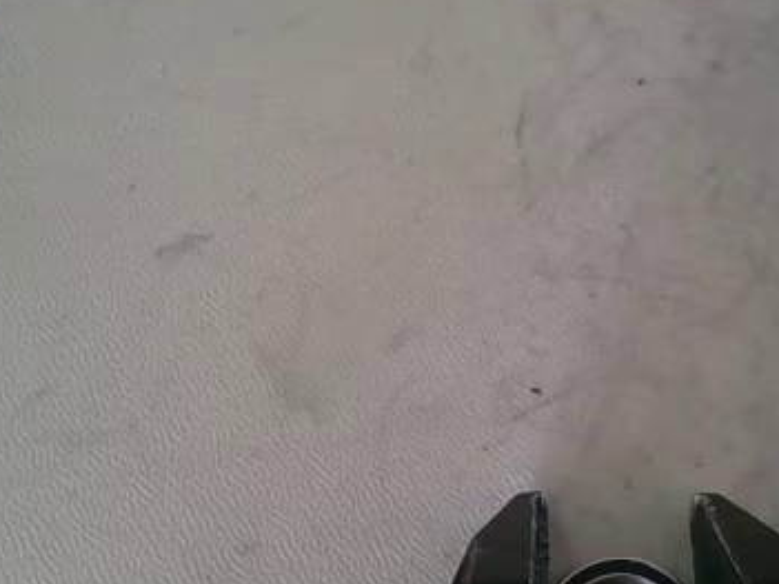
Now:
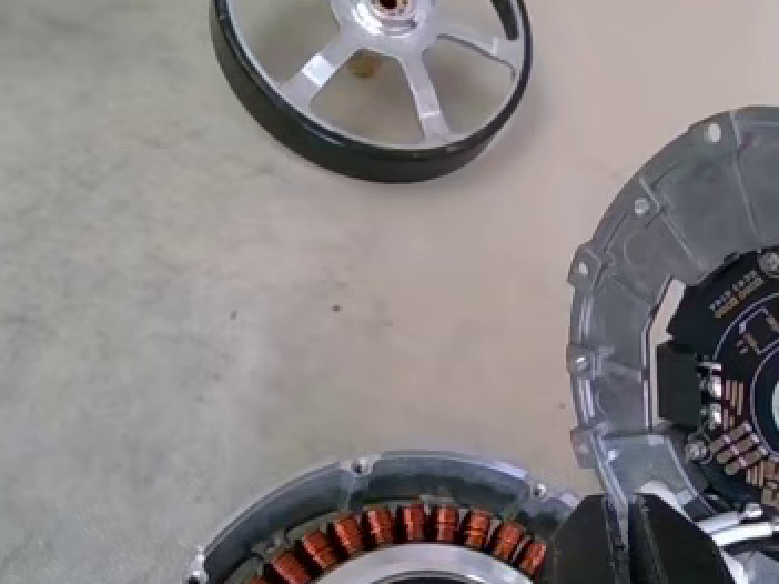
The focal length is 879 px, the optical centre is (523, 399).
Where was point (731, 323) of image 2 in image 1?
out of view
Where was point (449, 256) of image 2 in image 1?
out of view
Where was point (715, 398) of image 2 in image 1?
out of view
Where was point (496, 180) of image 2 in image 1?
out of view
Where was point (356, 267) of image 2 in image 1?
out of view
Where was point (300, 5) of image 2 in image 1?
out of view
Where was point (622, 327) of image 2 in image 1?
out of view
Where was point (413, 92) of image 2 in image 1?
out of view
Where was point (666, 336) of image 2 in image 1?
out of view
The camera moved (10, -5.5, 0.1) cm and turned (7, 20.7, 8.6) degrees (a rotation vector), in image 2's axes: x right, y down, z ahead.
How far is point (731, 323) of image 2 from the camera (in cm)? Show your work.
In image 1: out of view, so can't triangulate
Depth by eye ~ 11.5 cm
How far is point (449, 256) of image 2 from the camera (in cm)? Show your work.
In image 1: out of view, so can't triangulate
Depth by eye ~ 19.7 cm
